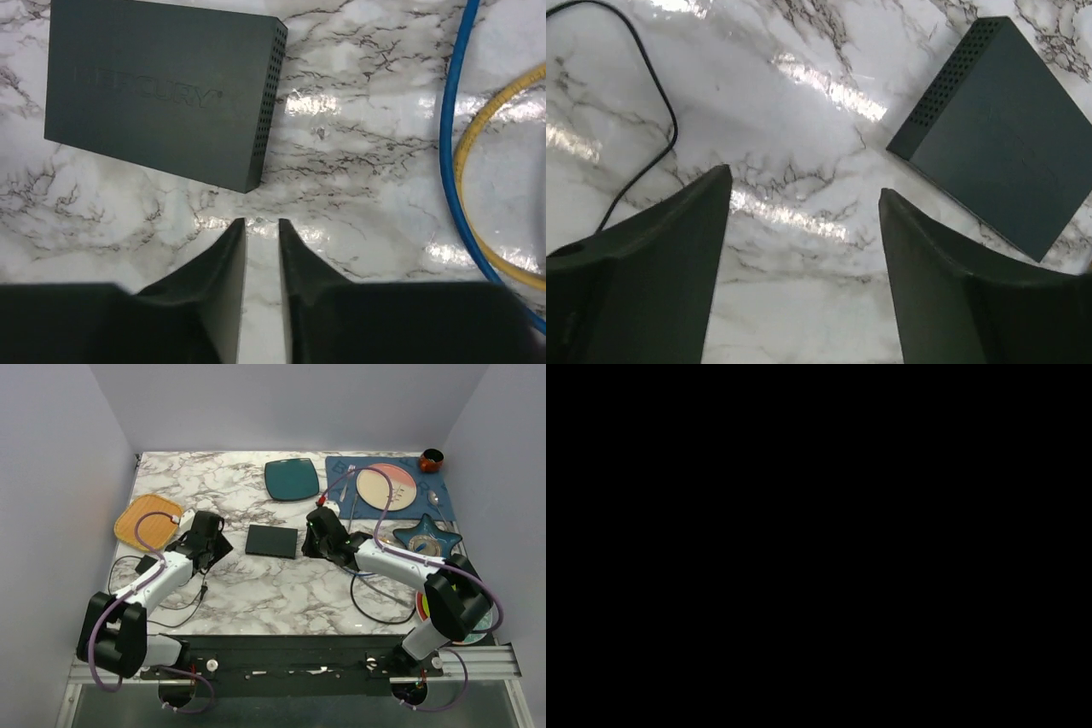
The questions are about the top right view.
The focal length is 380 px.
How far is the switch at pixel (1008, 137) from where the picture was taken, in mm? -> approximately 233 millimetres
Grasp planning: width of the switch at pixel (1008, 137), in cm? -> approximately 9.9 centimetres
